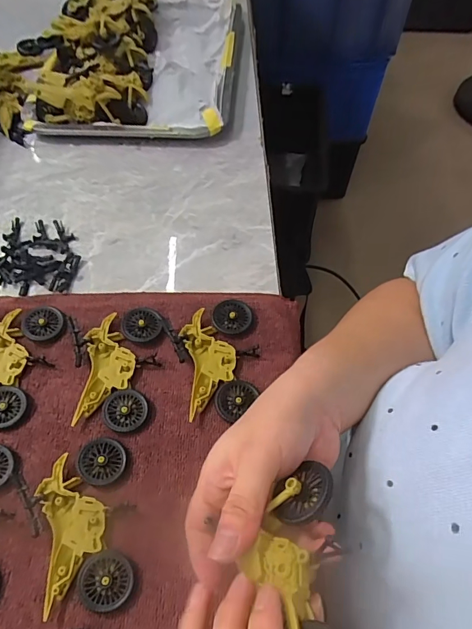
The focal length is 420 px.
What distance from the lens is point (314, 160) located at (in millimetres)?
1412

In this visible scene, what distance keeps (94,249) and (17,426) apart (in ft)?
0.69

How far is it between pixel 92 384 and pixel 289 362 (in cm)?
17.0

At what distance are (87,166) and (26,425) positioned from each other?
344 millimetres

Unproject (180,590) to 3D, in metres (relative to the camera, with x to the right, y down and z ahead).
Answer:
(-0.038, 0.187, 0.255)

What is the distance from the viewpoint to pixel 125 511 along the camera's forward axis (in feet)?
0.93

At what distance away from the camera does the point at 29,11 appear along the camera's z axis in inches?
39.14

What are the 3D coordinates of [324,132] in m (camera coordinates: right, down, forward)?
(0.267, -0.537, 1.392)

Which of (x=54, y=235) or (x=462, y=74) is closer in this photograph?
(x=54, y=235)

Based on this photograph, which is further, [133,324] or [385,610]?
[133,324]

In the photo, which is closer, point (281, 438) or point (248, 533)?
point (248, 533)

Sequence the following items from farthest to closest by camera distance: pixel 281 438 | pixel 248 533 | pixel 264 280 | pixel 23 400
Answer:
pixel 264 280 → pixel 23 400 → pixel 281 438 → pixel 248 533

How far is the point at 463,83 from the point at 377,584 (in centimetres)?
244.7

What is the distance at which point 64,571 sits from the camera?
256 mm

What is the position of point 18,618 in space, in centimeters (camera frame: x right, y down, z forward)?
(-14.5, 20.2, 24.3)

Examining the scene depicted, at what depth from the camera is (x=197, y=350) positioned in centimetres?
36.9

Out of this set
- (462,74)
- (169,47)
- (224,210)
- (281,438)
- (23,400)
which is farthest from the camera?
(462,74)

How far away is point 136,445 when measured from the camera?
316 millimetres

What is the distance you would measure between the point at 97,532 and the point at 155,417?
0.10 metres

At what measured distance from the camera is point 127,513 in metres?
0.28

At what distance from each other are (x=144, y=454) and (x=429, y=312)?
0.827 feet

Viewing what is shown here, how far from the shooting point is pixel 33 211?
0.49 meters

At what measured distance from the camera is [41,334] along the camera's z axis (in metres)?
0.38
